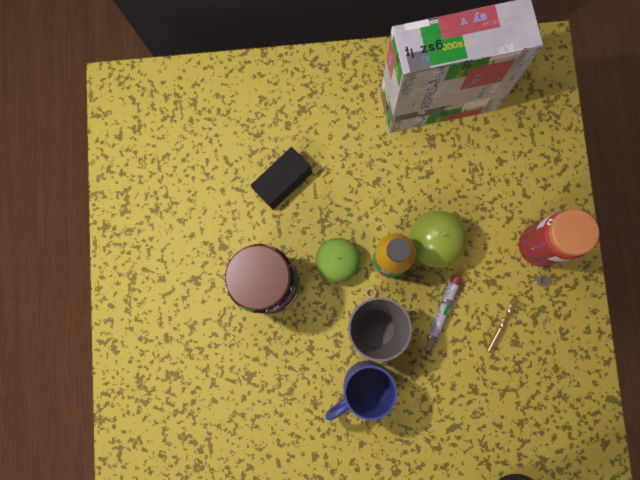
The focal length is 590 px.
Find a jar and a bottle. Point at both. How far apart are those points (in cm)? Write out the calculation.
Jar: at (262, 279), depth: about 73.7 cm
Bottle: at (394, 255), depth: about 74.6 cm
Gap across the image: about 16.9 cm
Depth gap = 74.6 - 73.7 = 0.9 cm
Straight-line distance = sqrt(gap across the image^2 + depth gap^2) = sqrt(16.9^2 + 0.9^2) = 16.9 cm
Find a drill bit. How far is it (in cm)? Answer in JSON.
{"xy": [501, 328], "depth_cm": 85.5}
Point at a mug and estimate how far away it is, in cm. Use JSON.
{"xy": [366, 392], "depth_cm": 85.5}
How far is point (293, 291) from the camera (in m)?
0.78
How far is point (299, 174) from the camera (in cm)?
86.0
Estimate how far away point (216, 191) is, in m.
0.91
